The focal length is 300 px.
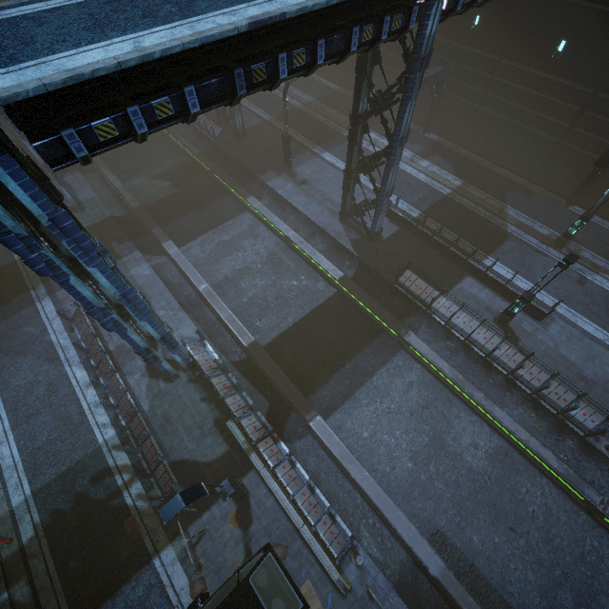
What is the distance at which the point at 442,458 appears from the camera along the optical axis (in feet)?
45.3

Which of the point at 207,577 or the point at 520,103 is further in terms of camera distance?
the point at 520,103

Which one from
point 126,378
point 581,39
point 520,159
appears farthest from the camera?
point 520,159

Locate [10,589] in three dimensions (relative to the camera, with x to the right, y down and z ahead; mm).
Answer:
(-10364, 10061, 10750)

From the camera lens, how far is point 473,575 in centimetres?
1168

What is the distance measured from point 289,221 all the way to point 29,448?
18.3 m

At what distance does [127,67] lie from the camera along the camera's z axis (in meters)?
5.46

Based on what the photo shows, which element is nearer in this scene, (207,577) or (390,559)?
(207,577)

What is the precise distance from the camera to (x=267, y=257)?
20172mm

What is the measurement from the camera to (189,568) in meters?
11.0

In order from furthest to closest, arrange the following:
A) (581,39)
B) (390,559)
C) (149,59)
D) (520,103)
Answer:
(520,103) > (581,39) > (390,559) > (149,59)

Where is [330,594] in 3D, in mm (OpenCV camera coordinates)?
(912, 10103, 10617)

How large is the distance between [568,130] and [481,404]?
18613 mm

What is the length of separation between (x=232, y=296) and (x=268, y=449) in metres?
9.30

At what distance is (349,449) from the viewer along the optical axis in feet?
46.0

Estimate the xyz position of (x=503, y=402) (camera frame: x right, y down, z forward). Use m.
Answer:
(9.70, 4.79, 14.82)

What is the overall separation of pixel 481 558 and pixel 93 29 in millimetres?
19990

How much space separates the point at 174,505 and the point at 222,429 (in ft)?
20.6

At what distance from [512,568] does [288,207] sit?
21715mm

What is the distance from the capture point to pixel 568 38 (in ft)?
55.9

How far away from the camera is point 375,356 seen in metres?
16.4

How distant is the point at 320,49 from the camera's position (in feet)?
27.3

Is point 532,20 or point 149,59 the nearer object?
point 149,59
